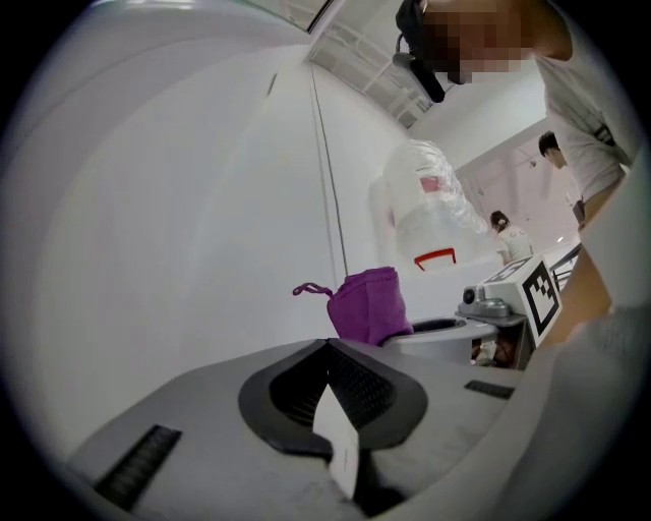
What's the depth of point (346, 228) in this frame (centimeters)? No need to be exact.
40
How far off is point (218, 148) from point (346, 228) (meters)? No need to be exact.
0.38
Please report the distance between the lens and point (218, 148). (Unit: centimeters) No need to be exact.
27
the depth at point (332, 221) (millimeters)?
385
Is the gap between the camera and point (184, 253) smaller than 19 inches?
Yes
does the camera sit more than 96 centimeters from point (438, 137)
Yes
